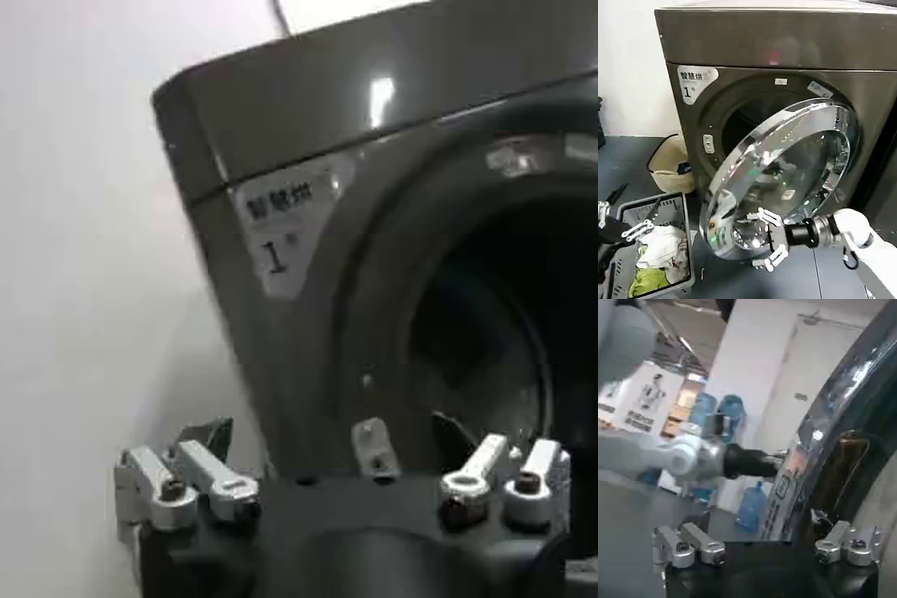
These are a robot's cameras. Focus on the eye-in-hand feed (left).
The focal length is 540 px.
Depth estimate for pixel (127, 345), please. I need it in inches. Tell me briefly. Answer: 47.1 inches, roughly.
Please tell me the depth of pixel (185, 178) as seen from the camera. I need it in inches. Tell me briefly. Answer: It's about 22.2 inches away.
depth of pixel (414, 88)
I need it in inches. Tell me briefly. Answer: Roughly 22.4 inches from the viewpoint.
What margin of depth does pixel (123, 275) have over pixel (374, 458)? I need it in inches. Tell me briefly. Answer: Looks like 27.9 inches.
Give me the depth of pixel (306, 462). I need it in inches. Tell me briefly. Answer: Approximately 20.5 inches.
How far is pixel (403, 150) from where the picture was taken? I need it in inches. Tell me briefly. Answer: About 21.9 inches.
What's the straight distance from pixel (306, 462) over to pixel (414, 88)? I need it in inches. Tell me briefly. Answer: Roughly 15.9 inches in a straight line.
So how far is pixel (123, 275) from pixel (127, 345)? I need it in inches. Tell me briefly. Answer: Approximately 6.4 inches.
